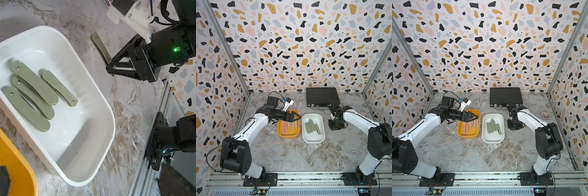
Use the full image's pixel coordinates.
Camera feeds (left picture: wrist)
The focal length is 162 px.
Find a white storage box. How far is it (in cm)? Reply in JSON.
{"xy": [80, 143], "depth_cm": 33.7}
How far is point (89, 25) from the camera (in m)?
0.486
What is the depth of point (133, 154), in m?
0.450
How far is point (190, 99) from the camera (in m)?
0.757
